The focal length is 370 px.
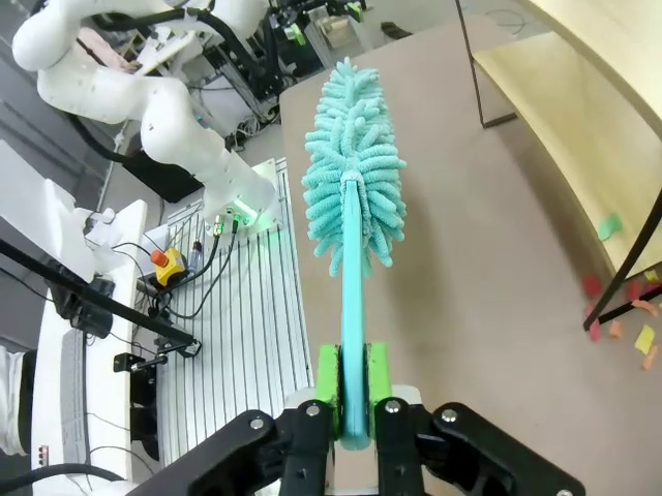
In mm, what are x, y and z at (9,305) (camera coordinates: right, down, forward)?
(-2398, 359, 2052)

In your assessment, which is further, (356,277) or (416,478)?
(356,277)

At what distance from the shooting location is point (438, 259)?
546 millimetres

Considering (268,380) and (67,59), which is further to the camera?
(268,380)

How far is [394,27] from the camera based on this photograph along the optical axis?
91.14 inches

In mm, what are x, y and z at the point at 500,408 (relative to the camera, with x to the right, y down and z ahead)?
(218, 194, 418)

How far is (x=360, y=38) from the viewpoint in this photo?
6.858ft

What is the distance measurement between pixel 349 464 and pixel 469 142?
56.0 centimetres

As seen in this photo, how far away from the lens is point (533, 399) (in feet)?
1.325

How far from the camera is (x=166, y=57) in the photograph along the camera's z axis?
178.4cm

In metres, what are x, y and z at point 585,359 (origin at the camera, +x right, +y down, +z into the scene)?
(0.333, 0.132, 0.393)

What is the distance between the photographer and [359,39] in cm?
211.5

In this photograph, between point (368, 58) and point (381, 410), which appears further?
point (368, 58)

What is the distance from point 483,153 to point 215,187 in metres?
0.594

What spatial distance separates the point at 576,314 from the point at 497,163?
28.3cm

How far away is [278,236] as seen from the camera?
891 mm

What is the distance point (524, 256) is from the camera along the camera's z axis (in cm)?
48.9

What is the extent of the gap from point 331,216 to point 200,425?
2.357 feet

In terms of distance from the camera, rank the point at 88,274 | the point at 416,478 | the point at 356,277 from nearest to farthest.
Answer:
the point at 416,478 < the point at 356,277 < the point at 88,274

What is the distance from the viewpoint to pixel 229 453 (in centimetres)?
8.6

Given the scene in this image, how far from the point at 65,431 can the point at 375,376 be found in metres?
1.050

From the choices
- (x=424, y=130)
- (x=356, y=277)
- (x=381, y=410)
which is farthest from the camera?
(x=424, y=130)

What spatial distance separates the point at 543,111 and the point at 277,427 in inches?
18.49
